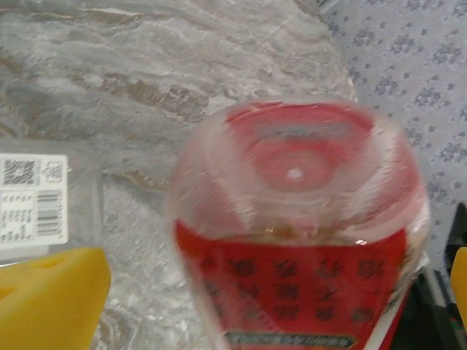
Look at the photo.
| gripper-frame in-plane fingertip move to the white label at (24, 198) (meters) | left 0.161, down 0.059 |
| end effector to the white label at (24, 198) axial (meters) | 0.111 |
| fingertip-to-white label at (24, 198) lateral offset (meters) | left 0.161 |
